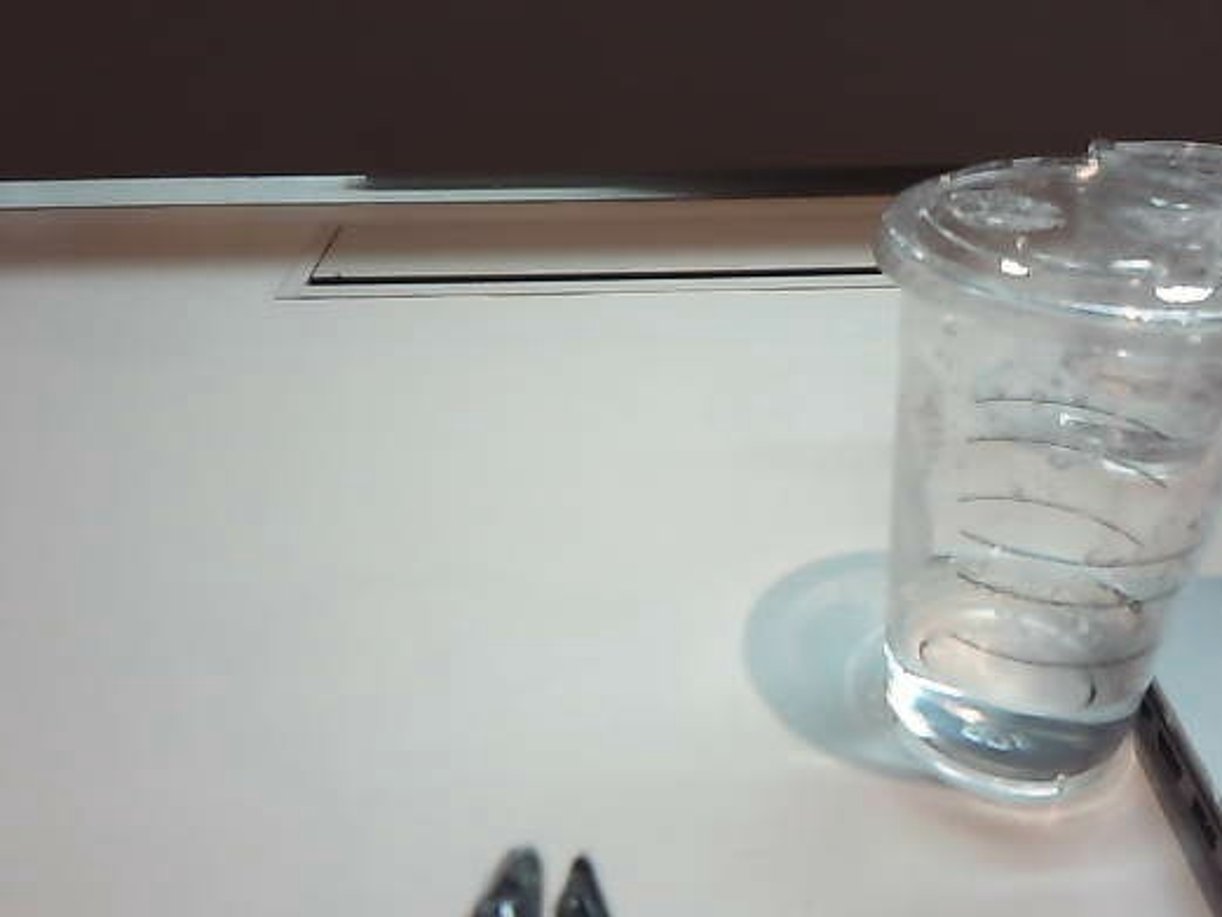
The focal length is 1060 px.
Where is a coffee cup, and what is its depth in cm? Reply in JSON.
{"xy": [1096, 449], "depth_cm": 22.2}
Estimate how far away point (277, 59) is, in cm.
62.8
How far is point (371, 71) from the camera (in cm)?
63.3
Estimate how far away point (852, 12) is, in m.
0.623
